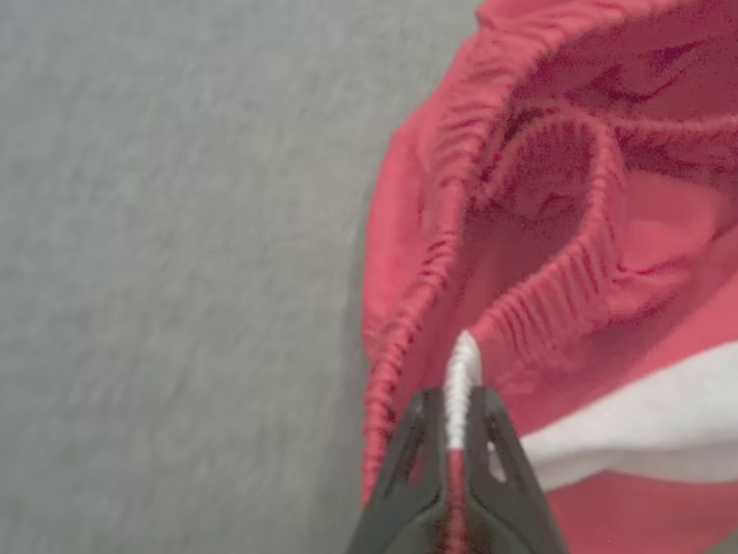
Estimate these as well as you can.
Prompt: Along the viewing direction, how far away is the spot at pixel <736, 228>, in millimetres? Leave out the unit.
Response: 136

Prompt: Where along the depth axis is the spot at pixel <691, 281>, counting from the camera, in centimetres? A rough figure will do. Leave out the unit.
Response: 13

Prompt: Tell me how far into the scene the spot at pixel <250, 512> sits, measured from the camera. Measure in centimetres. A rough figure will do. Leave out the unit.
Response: 11

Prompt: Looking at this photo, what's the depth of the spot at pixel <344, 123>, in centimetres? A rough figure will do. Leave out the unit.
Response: 16

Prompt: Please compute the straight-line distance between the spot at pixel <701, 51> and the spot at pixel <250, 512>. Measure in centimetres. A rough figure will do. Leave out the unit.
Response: 14

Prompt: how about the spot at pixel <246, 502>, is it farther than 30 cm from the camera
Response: No

